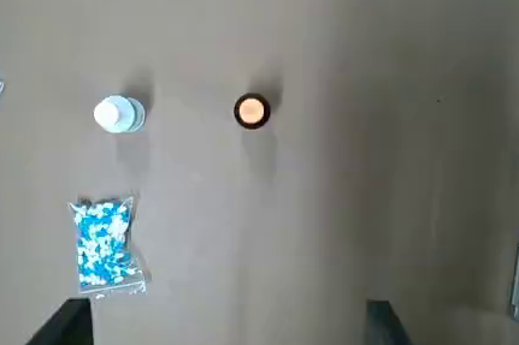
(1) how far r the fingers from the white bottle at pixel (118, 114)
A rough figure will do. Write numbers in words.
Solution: Four hundred thirty-six millimetres.
